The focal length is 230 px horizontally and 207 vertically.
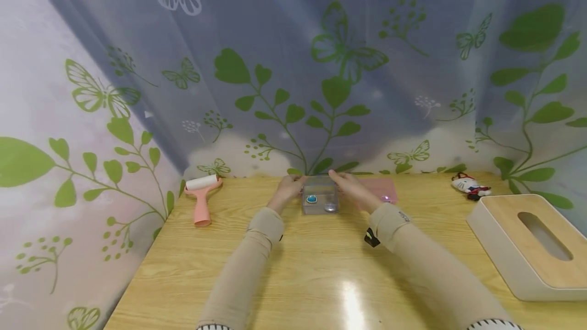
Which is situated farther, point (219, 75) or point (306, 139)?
point (306, 139)

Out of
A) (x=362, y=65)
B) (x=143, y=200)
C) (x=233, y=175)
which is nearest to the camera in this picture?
(x=362, y=65)

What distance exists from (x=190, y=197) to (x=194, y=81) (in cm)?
43.0

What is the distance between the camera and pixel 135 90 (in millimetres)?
589

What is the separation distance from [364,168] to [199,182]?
53.6 cm

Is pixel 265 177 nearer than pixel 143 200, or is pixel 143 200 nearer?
pixel 143 200

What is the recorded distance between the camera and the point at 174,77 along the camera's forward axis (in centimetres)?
54.0

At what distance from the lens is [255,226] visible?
46.8cm

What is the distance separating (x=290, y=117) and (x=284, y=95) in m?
0.067

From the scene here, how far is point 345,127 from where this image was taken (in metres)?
0.594

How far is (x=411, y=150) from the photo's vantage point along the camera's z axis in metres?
0.636

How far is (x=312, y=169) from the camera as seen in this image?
0.743m

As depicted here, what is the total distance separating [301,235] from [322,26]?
527 mm

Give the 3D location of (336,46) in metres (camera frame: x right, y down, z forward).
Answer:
(0.086, -0.262, 0.459)

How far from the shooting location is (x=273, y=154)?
707 millimetres

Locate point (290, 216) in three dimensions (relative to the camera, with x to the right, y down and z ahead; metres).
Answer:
(-0.008, 0.164, 0.657)

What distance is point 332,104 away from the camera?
0.539 meters

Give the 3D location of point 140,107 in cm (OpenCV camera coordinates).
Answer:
(-41.3, -17.3, 62.5)

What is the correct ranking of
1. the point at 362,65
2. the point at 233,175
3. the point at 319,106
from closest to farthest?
the point at 362,65, the point at 319,106, the point at 233,175

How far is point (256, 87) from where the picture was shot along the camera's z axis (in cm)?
52.7

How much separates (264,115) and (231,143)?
16.4 cm

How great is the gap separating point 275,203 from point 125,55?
0.504 meters

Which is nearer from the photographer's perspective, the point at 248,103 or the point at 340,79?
the point at 340,79
